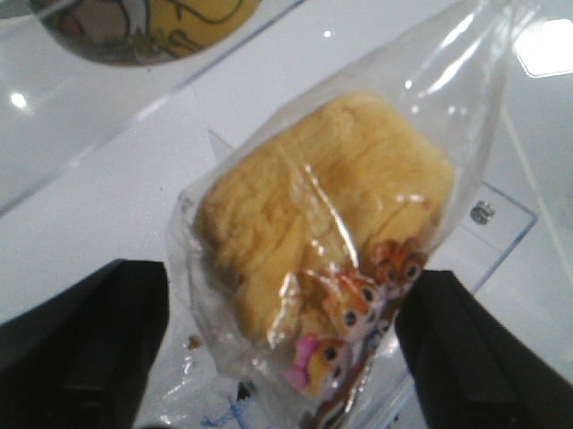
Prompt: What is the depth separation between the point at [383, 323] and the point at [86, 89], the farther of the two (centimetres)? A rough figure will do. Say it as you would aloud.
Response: thirty-one centimetres

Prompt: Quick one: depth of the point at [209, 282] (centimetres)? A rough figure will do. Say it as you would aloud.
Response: ten centimetres

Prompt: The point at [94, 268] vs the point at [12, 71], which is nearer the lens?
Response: the point at [94, 268]

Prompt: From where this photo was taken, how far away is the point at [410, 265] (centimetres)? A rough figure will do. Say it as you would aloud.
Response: ten centimetres

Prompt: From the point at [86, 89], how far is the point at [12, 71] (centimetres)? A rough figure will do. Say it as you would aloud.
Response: nine centimetres

